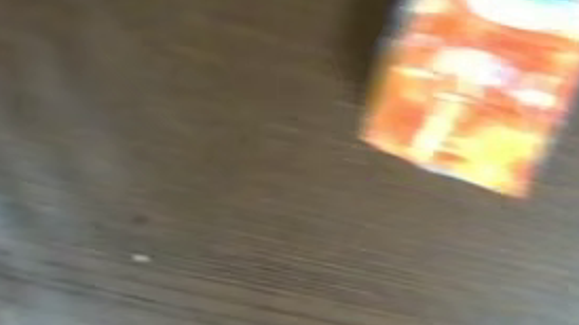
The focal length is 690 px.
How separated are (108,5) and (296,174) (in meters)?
0.084

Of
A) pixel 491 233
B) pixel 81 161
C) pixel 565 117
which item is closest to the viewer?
pixel 565 117

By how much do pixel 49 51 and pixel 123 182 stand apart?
52 mm

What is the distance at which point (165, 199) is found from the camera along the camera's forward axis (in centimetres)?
25.6

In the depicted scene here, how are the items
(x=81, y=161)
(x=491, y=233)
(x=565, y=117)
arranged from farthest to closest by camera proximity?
(x=81, y=161) > (x=491, y=233) > (x=565, y=117)

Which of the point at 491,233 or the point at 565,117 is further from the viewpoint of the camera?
the point at 491,233

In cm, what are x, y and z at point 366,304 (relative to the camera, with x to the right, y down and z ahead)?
(2.9, 5.4, 25.7)

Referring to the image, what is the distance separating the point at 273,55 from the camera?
22.8 cm

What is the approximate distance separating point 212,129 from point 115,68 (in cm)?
3.8

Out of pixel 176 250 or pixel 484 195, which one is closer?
pixel 484 195

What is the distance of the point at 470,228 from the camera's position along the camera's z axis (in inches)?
9.34

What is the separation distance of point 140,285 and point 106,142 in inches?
2.32

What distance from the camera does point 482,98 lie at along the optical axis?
192 millimetres

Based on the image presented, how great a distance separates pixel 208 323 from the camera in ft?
0.896

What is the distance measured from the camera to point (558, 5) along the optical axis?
178 millimetres

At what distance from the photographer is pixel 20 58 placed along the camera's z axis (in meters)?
0.246

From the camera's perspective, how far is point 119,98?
24.4cm

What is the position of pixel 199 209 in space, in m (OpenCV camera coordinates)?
(-0.032, 0.017, 0.255)

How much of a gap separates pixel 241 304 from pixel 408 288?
65 mm

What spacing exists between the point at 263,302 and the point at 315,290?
2.2cm

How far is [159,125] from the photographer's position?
24.5 cm

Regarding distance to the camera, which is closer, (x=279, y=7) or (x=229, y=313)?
(x=279, y=7)

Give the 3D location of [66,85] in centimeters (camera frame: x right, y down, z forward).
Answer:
(-7.6, -2.7, 24.6)
